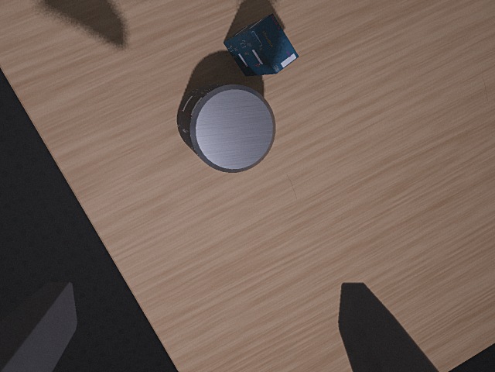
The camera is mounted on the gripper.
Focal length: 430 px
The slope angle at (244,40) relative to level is 90°.
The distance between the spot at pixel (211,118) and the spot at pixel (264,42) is 0.077 m.
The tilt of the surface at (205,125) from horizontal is 0°.
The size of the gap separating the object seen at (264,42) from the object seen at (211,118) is 0.022 m.
